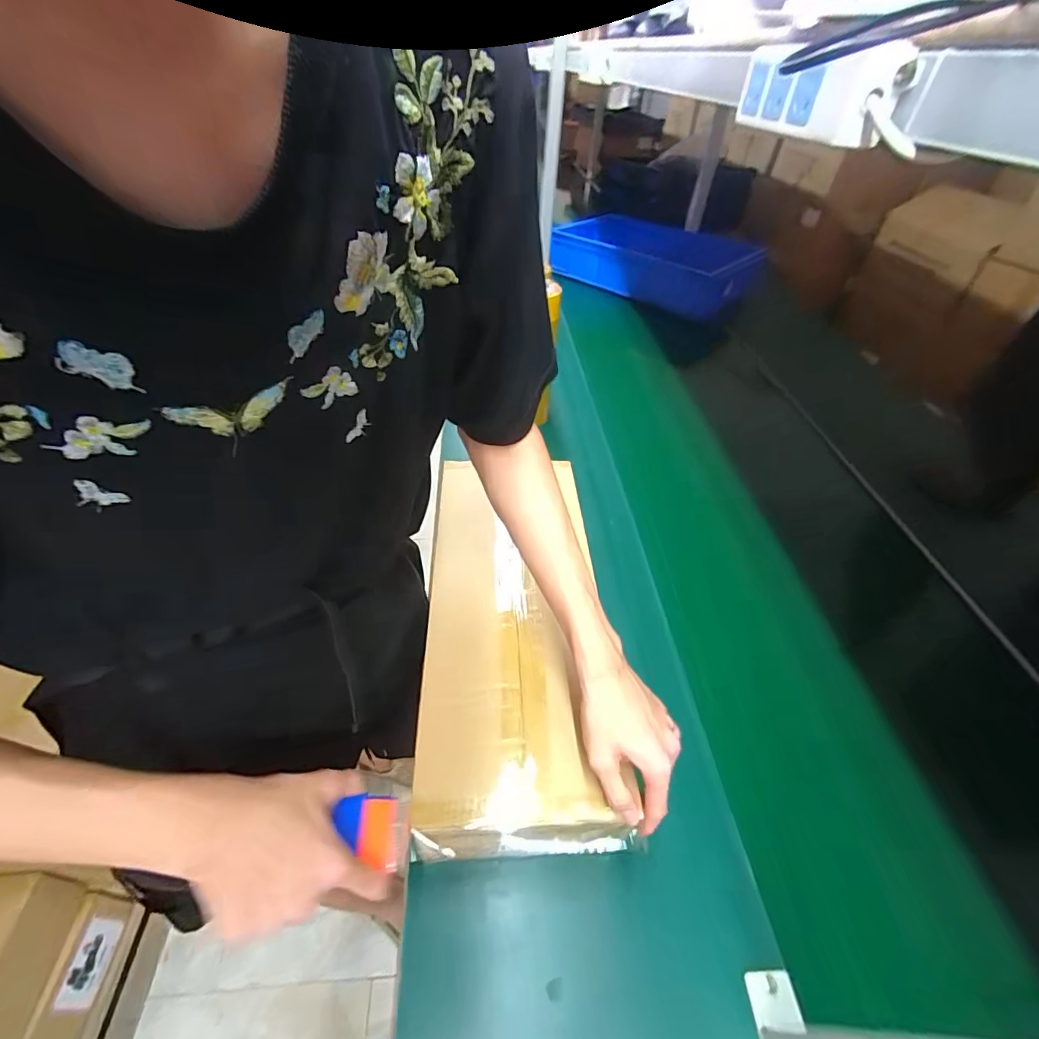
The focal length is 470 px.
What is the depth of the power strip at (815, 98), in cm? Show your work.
Opposite edges: (746, 74), (911, 85)
Real size ≈ 12.7 cm
Apparent size = √((911 - 746)² + (85 - 74)²) = 165 px
Distance = focal length · real size / apparent size = 470 · 12.7 / 165 = 36.2 cm
